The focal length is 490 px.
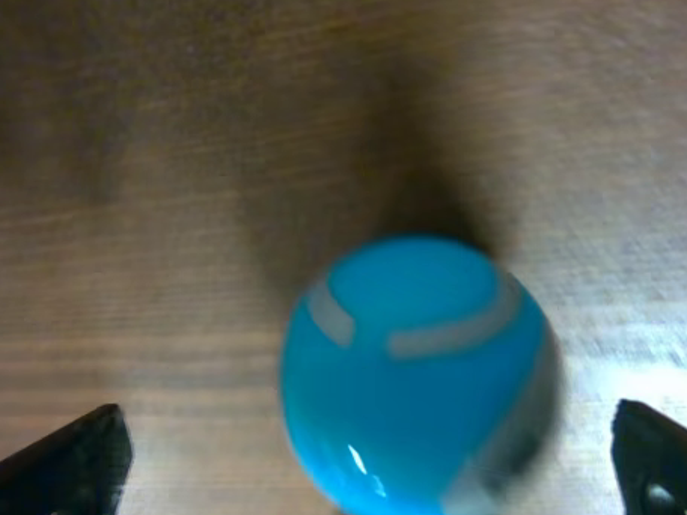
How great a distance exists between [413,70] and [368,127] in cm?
1.8

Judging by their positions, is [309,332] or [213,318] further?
[213,318]

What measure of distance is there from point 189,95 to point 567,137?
0.097 m

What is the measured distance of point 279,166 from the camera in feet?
0.432

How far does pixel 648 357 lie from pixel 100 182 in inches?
6.33

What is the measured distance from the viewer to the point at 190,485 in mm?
170

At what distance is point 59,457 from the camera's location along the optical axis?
0.078 metres

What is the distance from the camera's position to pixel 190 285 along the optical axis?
0.481ft

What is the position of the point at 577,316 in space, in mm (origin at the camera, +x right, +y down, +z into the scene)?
(63, 16, 130)

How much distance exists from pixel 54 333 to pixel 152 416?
0.136 feet

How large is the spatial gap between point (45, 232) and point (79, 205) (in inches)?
0.61

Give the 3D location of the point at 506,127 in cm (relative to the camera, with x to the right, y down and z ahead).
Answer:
(4.0, -3.2, 11.9)

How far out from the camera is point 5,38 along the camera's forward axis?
0.440 feet

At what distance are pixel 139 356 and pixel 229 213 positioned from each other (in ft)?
0.191

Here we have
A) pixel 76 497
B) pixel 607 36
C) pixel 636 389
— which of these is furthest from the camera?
pixel 636 389

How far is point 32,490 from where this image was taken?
7.2 centimetres

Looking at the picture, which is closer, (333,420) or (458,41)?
(333,420)

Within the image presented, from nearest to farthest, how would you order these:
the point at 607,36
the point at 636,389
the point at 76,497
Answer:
the point at 76,497 < the point at 607,36 < the point at 636,389

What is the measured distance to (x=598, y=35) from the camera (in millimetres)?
110

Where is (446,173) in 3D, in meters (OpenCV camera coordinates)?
(0.027, -0.021, 0.125)

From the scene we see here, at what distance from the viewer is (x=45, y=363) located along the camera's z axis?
0.164 meters

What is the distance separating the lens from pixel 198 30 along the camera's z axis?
0.409 ft

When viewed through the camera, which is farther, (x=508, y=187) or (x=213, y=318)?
(x=213, y=318)
